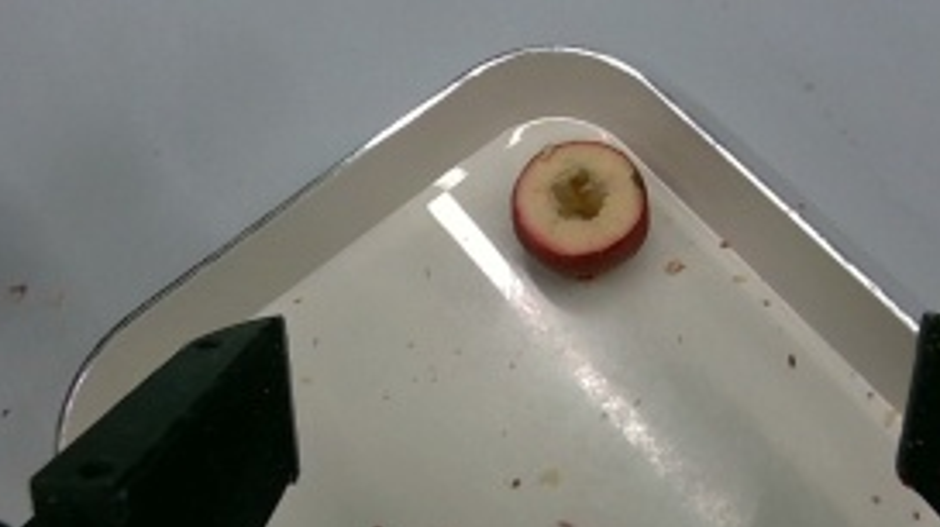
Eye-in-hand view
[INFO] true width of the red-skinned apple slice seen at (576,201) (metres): 0.03
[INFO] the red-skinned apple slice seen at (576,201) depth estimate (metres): 0.16
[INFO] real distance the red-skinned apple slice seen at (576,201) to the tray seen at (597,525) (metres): 0.07
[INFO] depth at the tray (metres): 0.15
